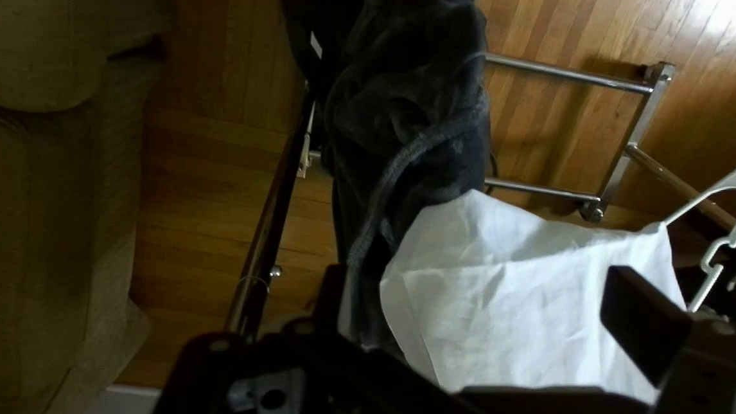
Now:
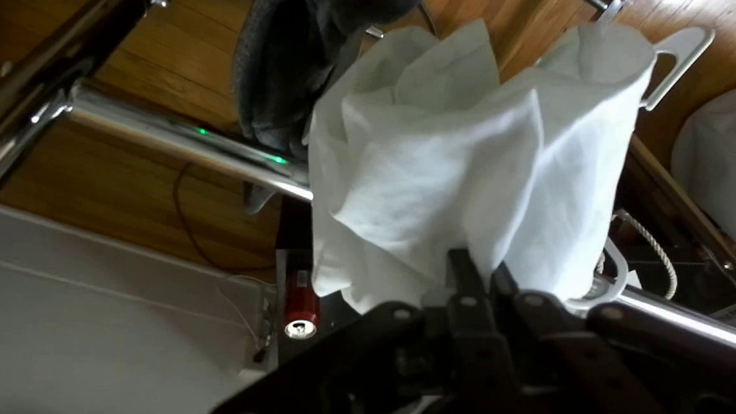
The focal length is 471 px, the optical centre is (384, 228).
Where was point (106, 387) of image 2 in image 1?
out of view
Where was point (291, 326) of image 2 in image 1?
out of view
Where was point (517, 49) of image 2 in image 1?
[574, 147]
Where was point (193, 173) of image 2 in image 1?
hidden
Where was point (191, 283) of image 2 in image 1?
out of view
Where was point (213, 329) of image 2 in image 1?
out of view
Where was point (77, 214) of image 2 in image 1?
hidden
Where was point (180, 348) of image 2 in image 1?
out of view
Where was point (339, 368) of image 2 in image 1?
on the gripper
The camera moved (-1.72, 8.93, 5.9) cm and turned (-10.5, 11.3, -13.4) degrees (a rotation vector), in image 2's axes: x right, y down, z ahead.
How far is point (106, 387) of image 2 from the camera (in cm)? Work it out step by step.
In image 1: out of view, so can't triangulate
Estimated depth ≈ 107.5 cm
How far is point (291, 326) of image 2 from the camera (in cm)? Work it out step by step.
In image 1: out of view, so can't triangulate
Estimated depth ≈ 82.3 cm
